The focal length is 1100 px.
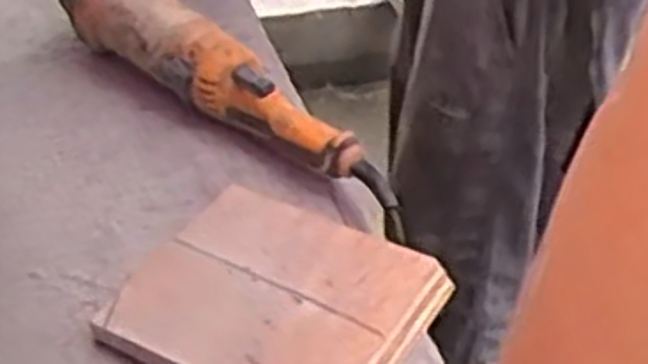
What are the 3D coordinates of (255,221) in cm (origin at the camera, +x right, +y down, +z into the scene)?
(-4.9, 2.8, 78.1)

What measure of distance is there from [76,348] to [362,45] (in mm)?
1829

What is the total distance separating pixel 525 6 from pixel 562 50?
72 mm

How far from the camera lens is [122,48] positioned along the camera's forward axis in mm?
936

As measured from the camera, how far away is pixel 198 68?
880 mm

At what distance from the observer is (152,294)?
71.2 centimetres

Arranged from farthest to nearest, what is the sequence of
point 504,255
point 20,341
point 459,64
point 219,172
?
point 504,255 → point 459,64 → point 219,172 → point 20,341

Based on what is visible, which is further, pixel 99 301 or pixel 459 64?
pixel 459 64

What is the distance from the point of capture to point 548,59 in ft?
3.627

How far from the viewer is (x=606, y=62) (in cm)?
112.0

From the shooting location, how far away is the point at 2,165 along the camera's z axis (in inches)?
33.40

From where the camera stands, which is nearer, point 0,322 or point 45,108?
point 0,322

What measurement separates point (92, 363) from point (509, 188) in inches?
24.74

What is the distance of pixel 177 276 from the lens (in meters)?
0.727

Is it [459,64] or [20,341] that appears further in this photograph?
[459,64]

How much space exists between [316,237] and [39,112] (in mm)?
295

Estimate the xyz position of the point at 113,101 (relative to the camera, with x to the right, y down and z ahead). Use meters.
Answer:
(-0.181, -0.069, 0.950)

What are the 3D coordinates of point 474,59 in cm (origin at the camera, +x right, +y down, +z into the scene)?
(14.7, -12.0, 109.4)

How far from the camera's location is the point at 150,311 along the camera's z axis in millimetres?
699

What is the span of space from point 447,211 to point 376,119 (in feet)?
4.314

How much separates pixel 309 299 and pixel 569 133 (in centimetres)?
55.4

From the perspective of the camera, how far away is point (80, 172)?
860mm

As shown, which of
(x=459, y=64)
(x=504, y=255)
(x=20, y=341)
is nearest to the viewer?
(x=20, y=341)
